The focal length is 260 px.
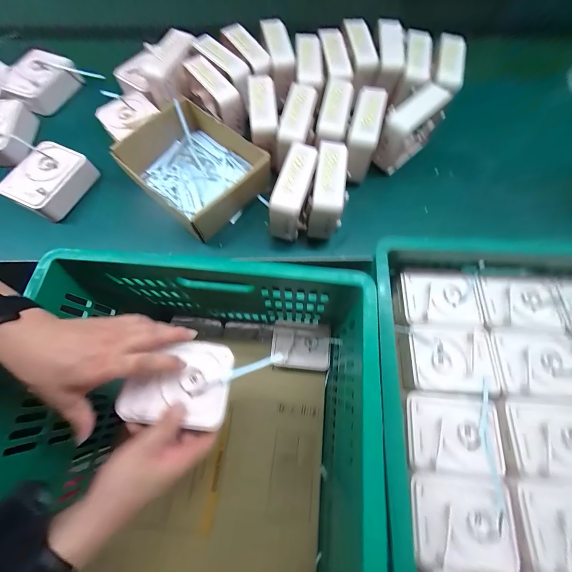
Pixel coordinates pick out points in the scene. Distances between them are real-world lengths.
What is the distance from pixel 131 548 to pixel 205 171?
820 millimetres

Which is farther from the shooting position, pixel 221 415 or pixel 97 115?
pixel 97 115

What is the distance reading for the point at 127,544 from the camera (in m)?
0.566

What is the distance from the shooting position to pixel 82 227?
0.480 m

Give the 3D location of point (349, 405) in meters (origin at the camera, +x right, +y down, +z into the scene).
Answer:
(0.124, 0.232, 0.500)

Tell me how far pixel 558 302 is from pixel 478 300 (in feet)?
0.428

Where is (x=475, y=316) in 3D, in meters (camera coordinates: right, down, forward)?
(0.300, 0.048, 0.407)

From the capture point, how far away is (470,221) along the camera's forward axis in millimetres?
578

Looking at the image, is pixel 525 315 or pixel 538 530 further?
pixel 525 315

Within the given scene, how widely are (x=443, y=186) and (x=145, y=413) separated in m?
0.641

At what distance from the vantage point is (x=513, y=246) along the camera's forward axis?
1.259 feet

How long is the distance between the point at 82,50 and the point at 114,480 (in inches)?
51.05

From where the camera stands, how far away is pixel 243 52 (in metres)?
0.465

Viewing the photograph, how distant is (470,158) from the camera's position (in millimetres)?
478

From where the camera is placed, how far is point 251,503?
0.508 meters

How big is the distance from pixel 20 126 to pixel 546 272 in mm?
1038

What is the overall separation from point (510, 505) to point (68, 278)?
0.689 m

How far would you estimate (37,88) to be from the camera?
1.677 ft

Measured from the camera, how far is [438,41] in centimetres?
47.0

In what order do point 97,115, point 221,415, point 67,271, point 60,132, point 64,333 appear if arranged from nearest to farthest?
point 64,333, point 221,415, point 67,271, point 97,115, point 60,132

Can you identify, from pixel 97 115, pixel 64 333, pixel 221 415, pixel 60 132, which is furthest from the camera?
pixel 60 132

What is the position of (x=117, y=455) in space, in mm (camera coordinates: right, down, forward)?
(-174, 175, 265)

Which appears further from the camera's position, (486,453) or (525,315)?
(525,315)
